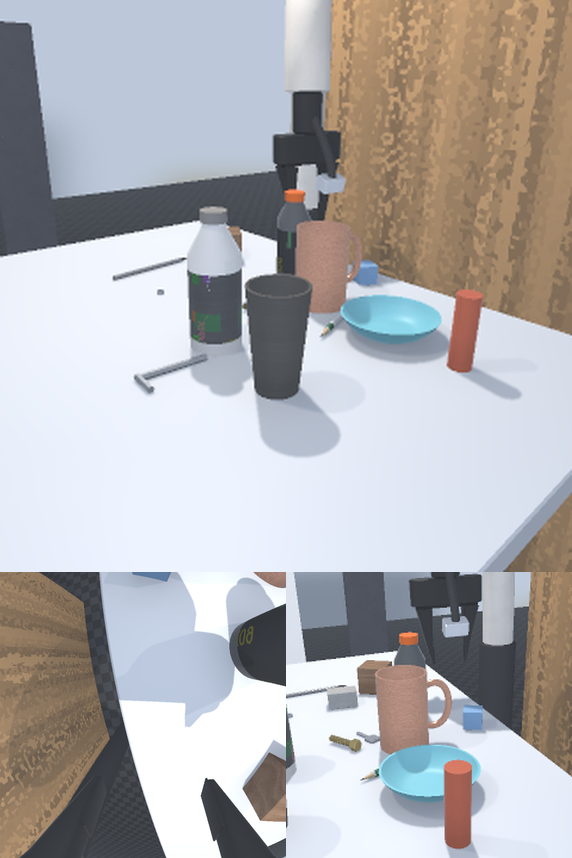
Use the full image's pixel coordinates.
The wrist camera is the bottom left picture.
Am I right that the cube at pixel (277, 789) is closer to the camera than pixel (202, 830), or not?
Yes
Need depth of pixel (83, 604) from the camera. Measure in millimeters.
Looks like 775 millimeters.
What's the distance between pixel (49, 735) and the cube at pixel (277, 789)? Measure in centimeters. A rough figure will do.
It's about 58 centimeters.
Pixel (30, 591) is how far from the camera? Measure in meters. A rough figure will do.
Around 0.35 meters.
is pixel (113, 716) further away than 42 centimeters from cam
Yes
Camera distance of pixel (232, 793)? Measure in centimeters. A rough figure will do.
I'd estimate 15 centimeters.
